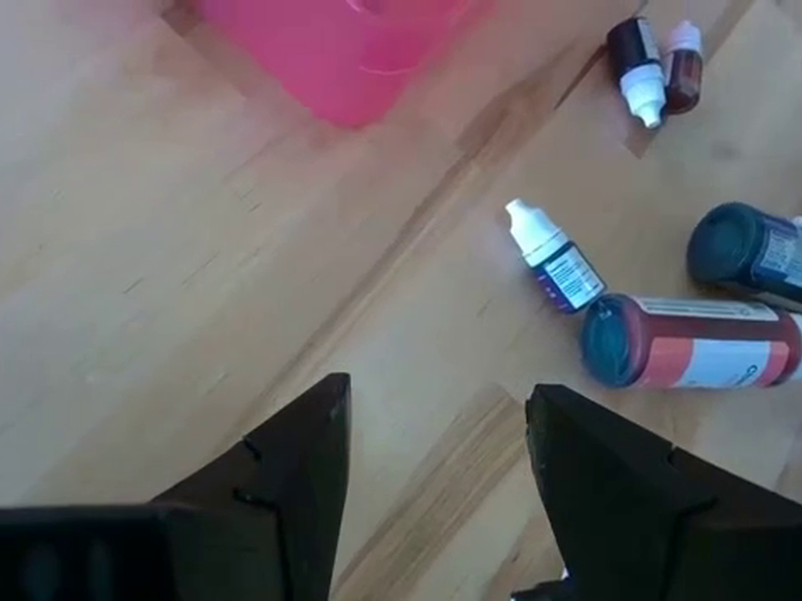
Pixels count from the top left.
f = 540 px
Which way should the gripper move sideways to bump into the dark food coloring bottle seen at column 567, row 276, right or left, from the camera's view?
Answer: right
With x increasing rightward, is the step dx from the dark food coloring bottle seen at column 567, row 276 to the image centre positive?
Answer: no
When a scanner sweeps this picture from top to bottom, does it reach the white cap seen at column 645, row 80 later than the dark food coloring bottle seen at column 567, row 276?
Answer: no
One statement says the red-labelled bottle seen at column 660, row 343 is right of the image centre; another says it is left. Which should be accepted, the first or the second?
Answer: the first
